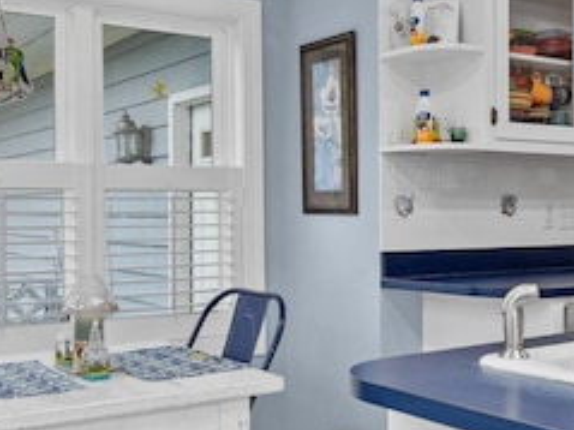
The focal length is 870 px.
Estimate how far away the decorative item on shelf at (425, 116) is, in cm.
315.0
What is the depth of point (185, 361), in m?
2.500
